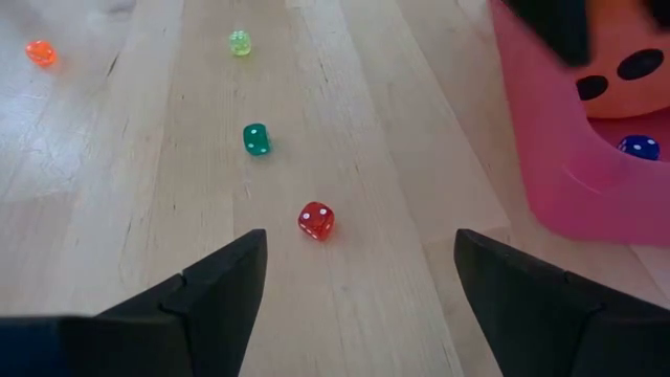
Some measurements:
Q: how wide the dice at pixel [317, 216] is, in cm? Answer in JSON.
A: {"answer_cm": 1.7}
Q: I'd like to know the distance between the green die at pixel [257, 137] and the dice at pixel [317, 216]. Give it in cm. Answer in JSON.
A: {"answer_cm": 6.5}
